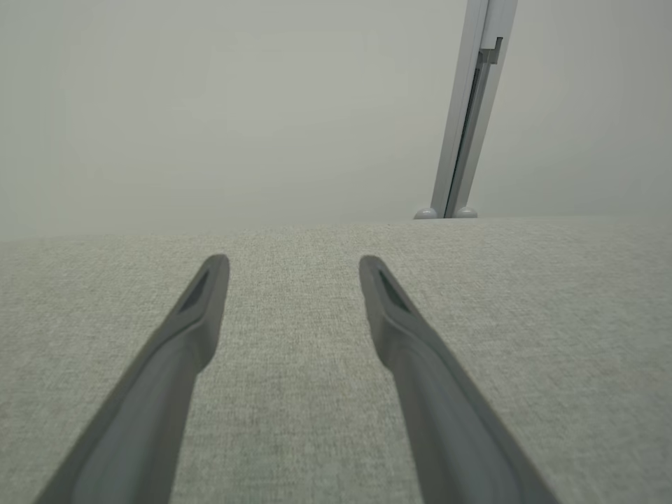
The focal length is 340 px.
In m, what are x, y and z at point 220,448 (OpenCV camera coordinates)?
(-0.041, 0.070, 0.118)

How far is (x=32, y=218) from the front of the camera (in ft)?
1.748

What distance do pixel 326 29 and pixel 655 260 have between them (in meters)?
0.434

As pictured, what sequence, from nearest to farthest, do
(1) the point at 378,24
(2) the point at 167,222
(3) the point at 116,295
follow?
(3) the point at 116,295
(1) the point at 378,24
(2) the point at 167,222

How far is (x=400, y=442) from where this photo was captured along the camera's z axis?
12.4 cm

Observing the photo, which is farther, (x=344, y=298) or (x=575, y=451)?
(x=344, y=298)

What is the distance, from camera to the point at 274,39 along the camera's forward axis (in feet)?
1.463

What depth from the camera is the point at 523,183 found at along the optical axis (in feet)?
2.001

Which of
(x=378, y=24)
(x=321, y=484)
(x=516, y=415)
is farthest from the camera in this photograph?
(x=378, y=24)

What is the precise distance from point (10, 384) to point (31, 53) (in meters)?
0.514

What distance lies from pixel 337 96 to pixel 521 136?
30.5 cm

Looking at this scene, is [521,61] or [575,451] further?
[521,61]

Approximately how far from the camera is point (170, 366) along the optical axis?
0.221ft

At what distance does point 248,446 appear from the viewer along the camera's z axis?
4.70 inches

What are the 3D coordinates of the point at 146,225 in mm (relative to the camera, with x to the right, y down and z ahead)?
(-326, -47, 561)

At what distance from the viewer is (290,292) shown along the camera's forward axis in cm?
19.8

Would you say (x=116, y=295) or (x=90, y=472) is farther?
(x=116, y=295)

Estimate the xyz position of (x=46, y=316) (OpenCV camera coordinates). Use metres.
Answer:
(-0.160, 0.036, 0.173)

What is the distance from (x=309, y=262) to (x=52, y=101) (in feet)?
1.651

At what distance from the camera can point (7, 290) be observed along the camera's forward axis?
0.641ft

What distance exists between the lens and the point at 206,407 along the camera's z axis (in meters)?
0.131

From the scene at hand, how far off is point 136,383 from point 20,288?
21.3 centimetres
